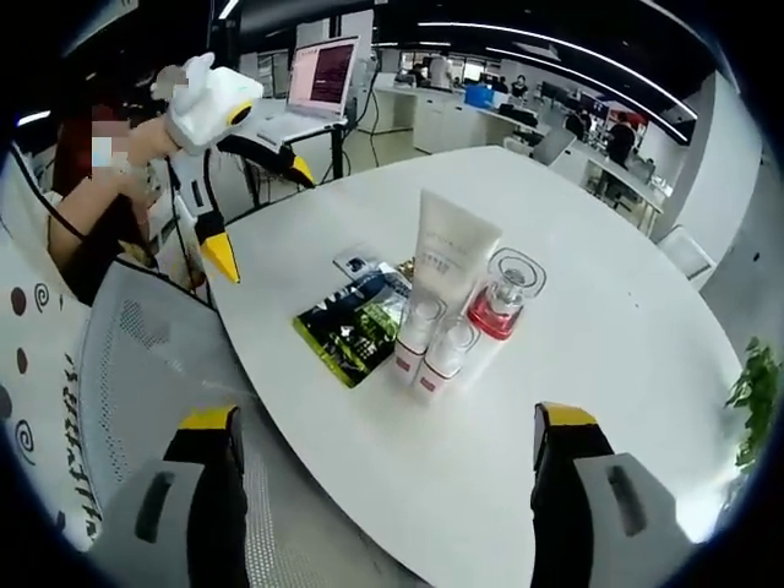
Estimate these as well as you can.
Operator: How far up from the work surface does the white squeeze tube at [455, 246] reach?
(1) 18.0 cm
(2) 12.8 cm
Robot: 1
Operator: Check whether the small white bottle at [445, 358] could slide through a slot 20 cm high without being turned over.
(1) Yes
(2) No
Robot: 1
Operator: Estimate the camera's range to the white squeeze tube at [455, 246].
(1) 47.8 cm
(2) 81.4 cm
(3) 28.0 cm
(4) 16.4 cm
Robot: 4
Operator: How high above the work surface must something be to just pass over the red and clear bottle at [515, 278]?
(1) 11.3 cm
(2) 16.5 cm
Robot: 2
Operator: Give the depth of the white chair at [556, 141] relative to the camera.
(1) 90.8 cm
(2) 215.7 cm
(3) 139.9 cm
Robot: 3
